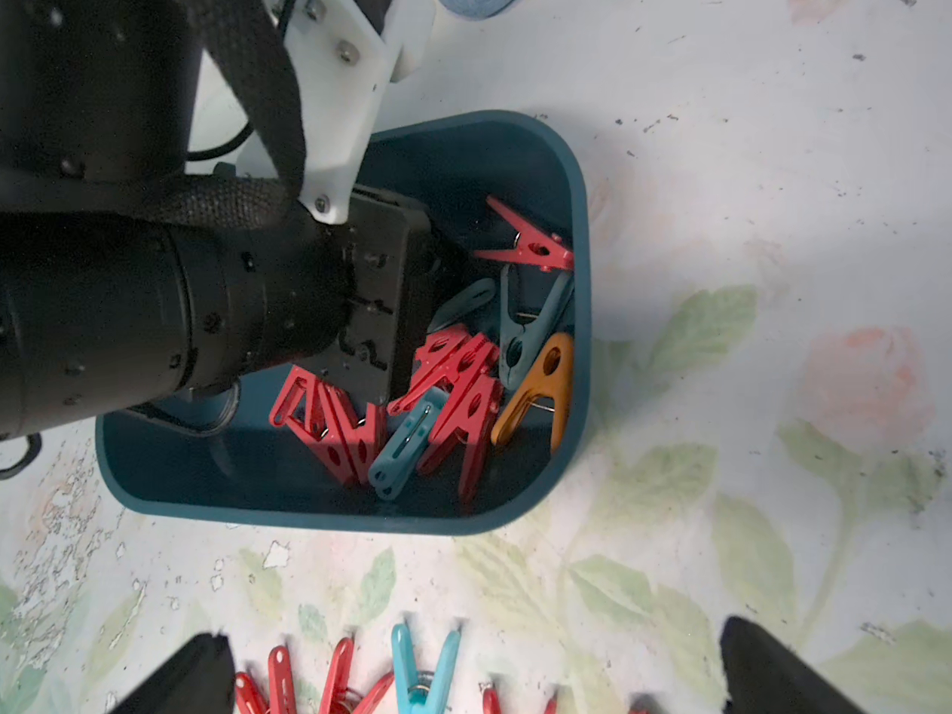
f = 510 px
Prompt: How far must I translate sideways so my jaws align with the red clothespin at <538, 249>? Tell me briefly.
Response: Looks like 3.7 cm right.

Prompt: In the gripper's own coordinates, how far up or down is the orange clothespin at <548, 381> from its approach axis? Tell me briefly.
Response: It's 2.3 cm down in the gripper's frame.

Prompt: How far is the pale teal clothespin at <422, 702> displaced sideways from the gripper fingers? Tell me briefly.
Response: Just about 1.9 cm left.

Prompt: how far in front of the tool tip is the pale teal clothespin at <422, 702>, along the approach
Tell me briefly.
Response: I'd say 7.5 cm.

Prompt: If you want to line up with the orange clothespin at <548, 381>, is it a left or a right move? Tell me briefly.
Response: Going by the photo, right.

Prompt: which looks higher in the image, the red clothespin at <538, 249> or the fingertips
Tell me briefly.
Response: In the image, the red clothespin at <538, 249> appears higher than the fingertips.

